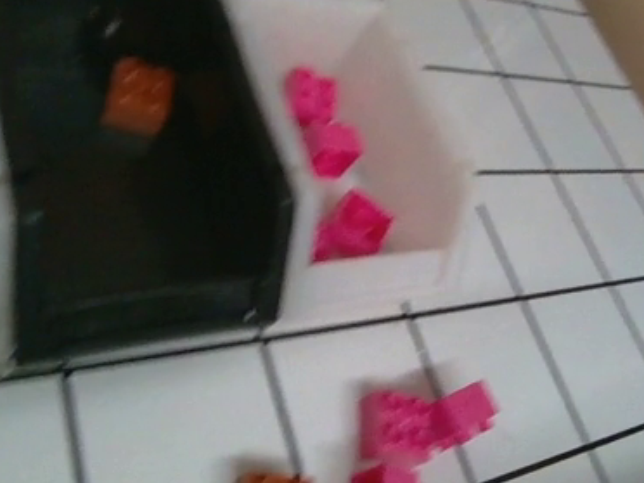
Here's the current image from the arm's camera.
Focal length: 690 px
Q: Which of the point at (495, 457) or the point at (139, 399) is the shorter distance from the camera? Format: JSON
A: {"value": "point at (139, 399)"}
Q: For this image, determine the depth of the white tray near (425, 153). (in mm) Format: JSON
A: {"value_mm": 397}
Q: Estimate the camera's range to the point at (231, 376). (in mm) Format: JSON
A: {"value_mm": 340}
Q: how far is it the point at (139, 399) to the white tray near (425, 153)
(in mm) Format: JSON
A: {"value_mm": 206}
Q: How far does the point at (40, 127) lie from the point of view of this shot? (in mm) Format: JSON
A: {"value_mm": 348}
Q: Now determine: the point at (130, 170) or the point at (298, 63), which is farther from the camera? Format: JSON
A: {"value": "point at (298, 63)"}
